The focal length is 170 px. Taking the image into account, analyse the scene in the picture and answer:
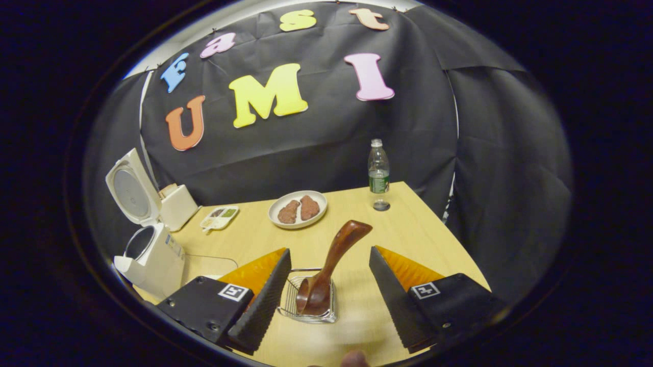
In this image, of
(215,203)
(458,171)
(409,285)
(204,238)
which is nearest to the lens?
(409,285)

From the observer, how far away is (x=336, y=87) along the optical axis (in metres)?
0.581

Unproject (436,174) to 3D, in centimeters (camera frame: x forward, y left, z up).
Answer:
(73.6, -57.9, 7.8)

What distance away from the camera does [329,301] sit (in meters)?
0.175

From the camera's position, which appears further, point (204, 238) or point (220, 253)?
point (204, 238)

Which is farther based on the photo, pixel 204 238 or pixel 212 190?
pixel 212 190

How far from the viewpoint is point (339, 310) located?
20.4 centimetres

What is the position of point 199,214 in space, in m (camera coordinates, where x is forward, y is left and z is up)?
(0.624, 0.648, -0.156)

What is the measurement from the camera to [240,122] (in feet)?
2.071

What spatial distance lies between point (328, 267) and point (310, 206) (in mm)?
366

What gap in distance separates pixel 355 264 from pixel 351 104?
25.85 inches

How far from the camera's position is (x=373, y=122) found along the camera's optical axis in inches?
25.12

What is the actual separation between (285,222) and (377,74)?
0.782m

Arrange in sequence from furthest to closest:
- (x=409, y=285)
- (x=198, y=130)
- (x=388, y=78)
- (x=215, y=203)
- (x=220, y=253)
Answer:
(x=215, y=203) > (x=198, y=130) > (x=388, y=78) > (x=220, y=253) > (x=409, y=285)

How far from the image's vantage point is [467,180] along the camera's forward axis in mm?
621

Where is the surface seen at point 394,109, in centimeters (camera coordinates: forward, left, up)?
(61.1, -29.4, 39.3)

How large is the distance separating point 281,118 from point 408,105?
0.583 meters

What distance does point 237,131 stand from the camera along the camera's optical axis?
644mm

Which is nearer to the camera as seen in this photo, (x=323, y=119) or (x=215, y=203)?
(x=323, y=119)

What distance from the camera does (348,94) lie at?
59.0 cm

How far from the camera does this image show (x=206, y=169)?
699 mm

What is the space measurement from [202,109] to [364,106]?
0.815 meters

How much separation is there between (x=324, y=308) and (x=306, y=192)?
0.480 metres
